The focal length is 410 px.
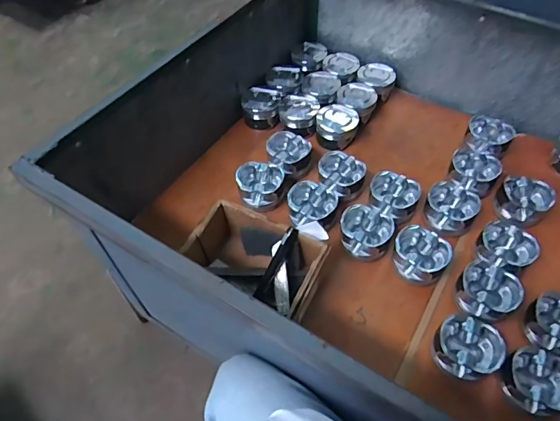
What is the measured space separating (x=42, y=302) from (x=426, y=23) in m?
1.178

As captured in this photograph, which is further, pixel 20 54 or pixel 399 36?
pixel 20 54

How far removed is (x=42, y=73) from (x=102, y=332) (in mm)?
1125

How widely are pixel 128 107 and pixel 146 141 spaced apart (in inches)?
3.14

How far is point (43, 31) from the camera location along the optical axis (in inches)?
71.90

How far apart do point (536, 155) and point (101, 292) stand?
1.122 metres

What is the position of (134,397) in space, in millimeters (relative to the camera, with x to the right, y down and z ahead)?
(-336, 433, 967)

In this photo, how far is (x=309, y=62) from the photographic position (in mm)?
957

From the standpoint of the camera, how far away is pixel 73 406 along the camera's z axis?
3.341ft

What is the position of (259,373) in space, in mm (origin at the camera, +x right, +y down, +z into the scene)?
(-28, 219, 559)

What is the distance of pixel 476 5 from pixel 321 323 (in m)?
0.635

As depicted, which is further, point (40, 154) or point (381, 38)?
point (381, 38)

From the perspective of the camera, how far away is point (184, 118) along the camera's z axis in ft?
2.514

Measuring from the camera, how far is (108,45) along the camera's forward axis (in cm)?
176.4

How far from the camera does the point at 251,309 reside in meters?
0.425

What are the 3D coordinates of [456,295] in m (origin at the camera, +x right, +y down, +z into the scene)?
(0.273, 0.131, 0.630)

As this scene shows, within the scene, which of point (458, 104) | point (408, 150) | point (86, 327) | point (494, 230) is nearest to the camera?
point (494, 230)

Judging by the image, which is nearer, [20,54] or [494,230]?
[494,230]

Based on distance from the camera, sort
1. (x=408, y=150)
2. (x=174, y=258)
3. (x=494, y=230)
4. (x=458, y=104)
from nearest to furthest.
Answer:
(x=174, y=258), (x=494, y=230), (x=408, y=150), (x=458, y=104)

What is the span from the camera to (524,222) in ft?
2.302

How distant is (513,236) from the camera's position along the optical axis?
0.654m

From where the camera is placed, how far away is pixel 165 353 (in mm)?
1042

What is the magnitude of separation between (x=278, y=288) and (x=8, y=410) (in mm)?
827
